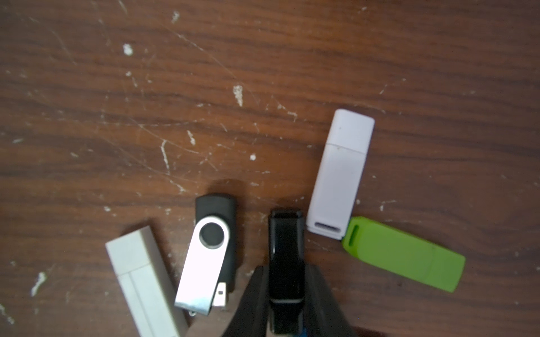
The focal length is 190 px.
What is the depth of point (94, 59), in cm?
9.9
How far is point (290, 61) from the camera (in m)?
0.100
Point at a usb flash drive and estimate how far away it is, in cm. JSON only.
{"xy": [351, 129], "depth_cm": 9.3}
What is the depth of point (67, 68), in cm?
9.9
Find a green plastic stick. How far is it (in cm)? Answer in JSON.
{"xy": [377, 243], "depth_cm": 9.3}
